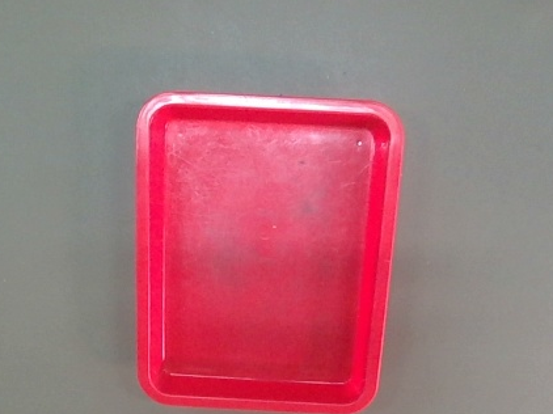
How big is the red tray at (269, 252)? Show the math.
True size ~ 33.1 cm
Edge pixels: (256, 409), (272, 98)
Size in pixels = sqrt((272 - 256)**2 + (409 - 98)**2) = 311 px
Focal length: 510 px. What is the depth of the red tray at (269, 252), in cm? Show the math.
Depth = focal length * true size / size in pixels = 510 * 33.1 / 311 = 54.3 cm
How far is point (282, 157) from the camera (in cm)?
53.1
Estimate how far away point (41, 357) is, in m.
0.589
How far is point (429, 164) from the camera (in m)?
0.528
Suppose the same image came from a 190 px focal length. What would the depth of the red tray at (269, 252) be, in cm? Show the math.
Depth = focal length * true size / size in pixels = 190 * 33.1 / 311 = 20.2 cm
